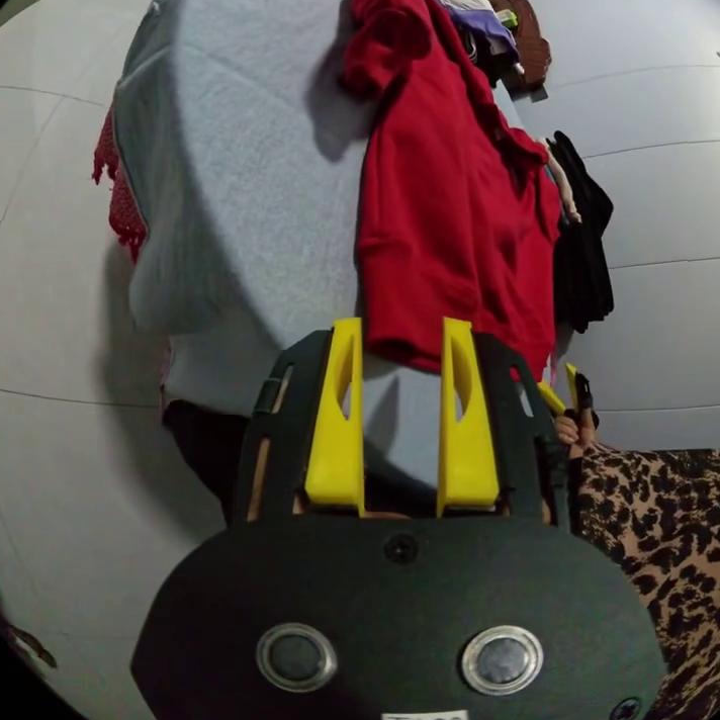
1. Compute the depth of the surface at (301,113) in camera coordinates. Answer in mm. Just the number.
156
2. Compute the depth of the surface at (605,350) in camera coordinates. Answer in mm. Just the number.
916
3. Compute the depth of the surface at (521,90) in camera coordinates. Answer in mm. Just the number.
995
